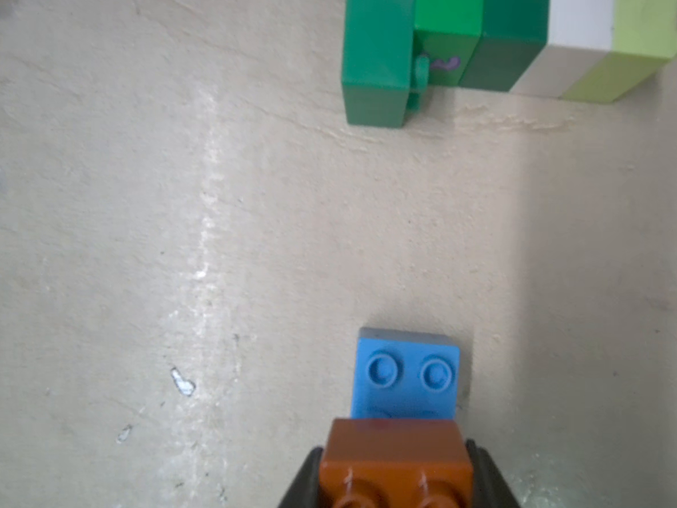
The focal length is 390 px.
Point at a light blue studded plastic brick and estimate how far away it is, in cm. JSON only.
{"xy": [407, 365], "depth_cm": 11.4}
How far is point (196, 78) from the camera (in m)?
0.131
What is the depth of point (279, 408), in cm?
13.2
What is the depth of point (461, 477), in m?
0.078
